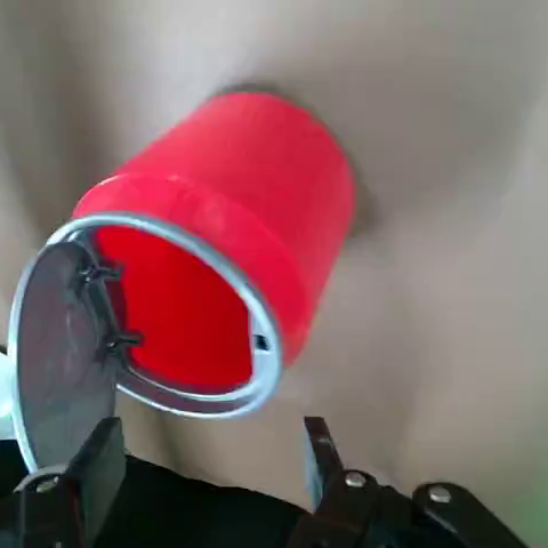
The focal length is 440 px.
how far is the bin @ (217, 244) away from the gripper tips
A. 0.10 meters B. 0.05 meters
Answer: A.
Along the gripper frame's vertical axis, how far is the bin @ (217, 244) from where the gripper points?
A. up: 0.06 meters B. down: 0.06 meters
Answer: A.
